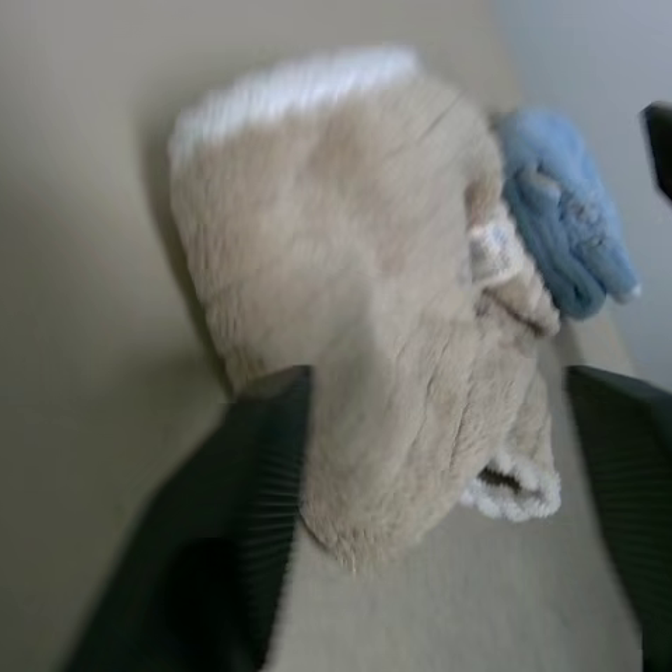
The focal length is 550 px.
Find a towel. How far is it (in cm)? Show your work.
Pixel: (564, 210)
Edge pixels: (521, 111), (603, 303)
Span in the image = sqrt((603 - 521)^2 + (303 - 111)^2) = 209 px
True span: about 14.0 cm
Distance = focal length * true span / span in the image = 550 * 14.0 / 209 = 36.8 cm
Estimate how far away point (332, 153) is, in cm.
14.2
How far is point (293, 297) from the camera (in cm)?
12.7
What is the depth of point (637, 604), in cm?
7.7
